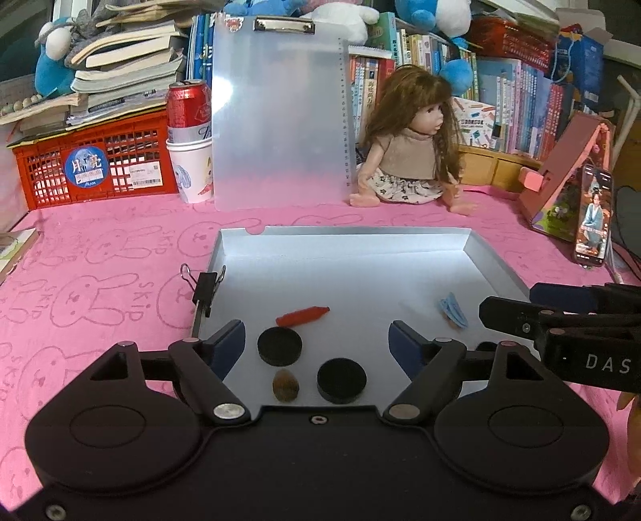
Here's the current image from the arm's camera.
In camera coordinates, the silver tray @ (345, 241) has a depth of 321 millimetres.
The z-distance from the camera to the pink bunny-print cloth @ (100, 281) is 262 millimetres.
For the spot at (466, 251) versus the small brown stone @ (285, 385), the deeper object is the spot at (466, 251).
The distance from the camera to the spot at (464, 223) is 431 millimetres.
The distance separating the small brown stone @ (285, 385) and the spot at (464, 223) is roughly 378 millimetres.
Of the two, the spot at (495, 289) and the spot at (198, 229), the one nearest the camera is the spot at (495, 289).
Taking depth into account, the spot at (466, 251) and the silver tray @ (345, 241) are 161 millimetres apart.
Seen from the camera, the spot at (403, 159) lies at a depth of 455 millimetres.
